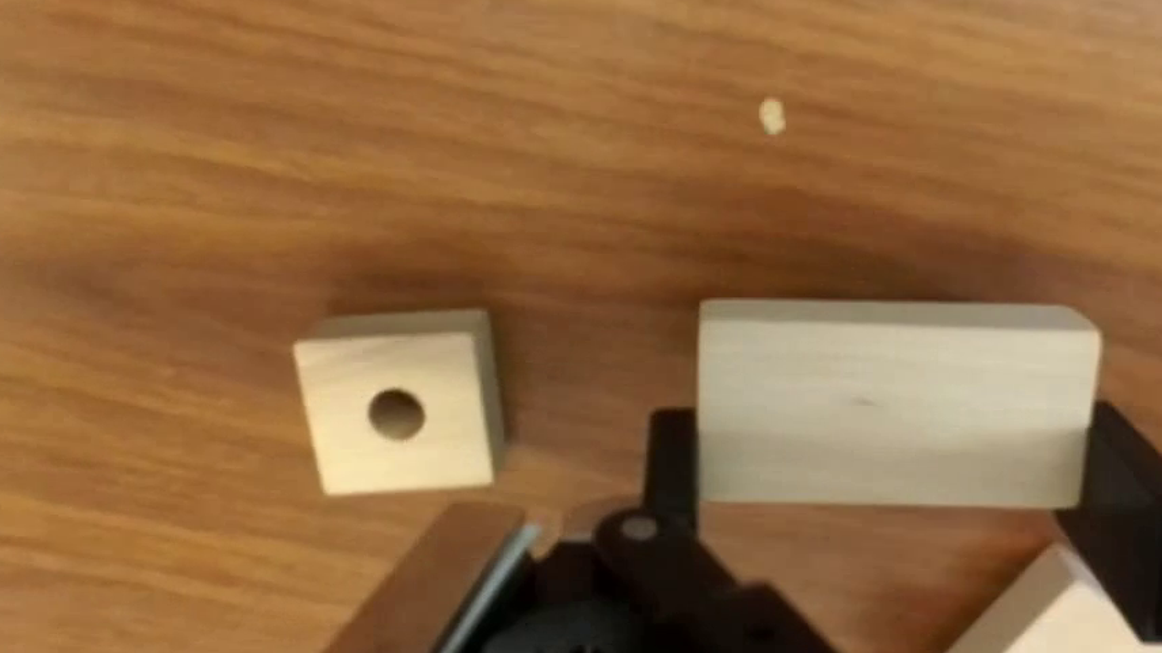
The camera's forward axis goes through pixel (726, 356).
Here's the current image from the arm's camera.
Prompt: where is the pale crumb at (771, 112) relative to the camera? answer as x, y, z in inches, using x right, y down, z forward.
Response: (0.3, -1.6, 6.5)

